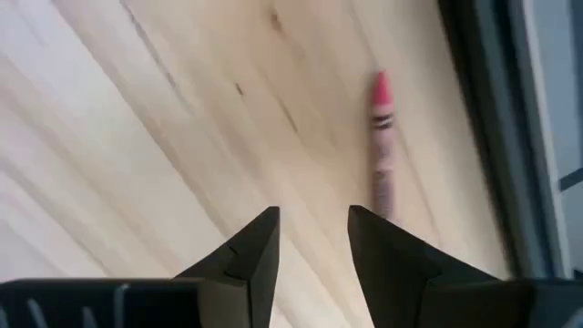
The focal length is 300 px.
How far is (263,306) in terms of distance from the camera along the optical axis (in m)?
0.075

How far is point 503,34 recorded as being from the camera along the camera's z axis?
114 millimetres

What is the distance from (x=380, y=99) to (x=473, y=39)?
0.041m

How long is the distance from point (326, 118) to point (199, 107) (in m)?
0.054

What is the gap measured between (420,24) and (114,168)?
14.2 centimetres

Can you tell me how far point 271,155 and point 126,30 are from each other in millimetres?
73

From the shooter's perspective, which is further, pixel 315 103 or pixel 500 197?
pixel 500 197

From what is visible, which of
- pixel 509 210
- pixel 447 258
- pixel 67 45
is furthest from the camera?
pixel 509 210

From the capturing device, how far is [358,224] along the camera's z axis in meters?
0.092

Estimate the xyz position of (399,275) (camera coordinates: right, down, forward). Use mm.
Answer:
(25, 25, 67)

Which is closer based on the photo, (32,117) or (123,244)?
(32,117)

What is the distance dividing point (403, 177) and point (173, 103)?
112 mm

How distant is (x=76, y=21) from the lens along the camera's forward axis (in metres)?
0.103

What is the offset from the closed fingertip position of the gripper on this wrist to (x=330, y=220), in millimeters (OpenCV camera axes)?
(10, 9, 40)

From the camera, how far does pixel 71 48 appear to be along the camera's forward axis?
10.6 centimetres

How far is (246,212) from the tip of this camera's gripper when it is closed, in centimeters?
4.4

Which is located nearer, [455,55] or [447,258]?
[447,258]

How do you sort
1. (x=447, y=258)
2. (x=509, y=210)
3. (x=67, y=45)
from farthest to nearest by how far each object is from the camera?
(x=509, y=210) → (x=67, y=45) → (x=447, y=258)

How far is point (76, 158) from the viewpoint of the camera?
118 millimetres

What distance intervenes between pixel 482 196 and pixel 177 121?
0.162 meters

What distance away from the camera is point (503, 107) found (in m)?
0.124

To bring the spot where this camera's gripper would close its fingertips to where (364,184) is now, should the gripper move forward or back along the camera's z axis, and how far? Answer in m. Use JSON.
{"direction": "forward", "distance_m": 0.037}

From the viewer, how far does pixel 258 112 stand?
0.410 feet

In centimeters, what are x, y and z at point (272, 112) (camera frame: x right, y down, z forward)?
(-0.7, -2.3, 12.6)

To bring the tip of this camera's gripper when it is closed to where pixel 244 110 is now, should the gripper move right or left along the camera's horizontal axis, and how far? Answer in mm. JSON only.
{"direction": "left", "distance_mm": 30}

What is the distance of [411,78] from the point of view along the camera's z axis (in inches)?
5.19

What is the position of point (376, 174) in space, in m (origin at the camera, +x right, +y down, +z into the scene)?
(0.042, 0.004, 0.145)
